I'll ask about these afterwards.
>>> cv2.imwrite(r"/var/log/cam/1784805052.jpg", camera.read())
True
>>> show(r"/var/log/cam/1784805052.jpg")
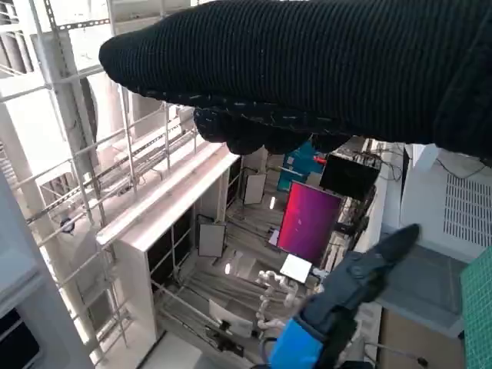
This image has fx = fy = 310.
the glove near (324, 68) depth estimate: 0.062 m.
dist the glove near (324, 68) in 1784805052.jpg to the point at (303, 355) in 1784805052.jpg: 0.217 m.
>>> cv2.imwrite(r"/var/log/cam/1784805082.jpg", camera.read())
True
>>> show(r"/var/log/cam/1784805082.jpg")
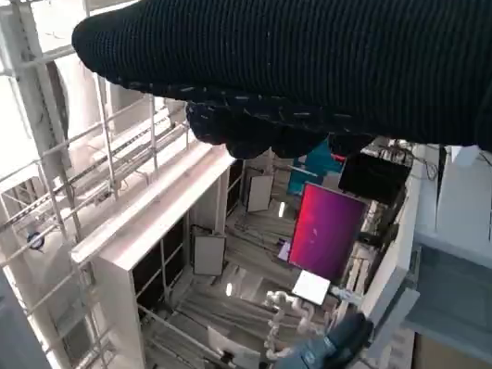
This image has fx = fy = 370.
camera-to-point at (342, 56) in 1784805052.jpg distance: 0.060 m.
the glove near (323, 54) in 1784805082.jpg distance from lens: 0.060 m.
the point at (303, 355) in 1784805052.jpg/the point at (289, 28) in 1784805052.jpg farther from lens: The point at (303, 355) in 1784805052.jpg.
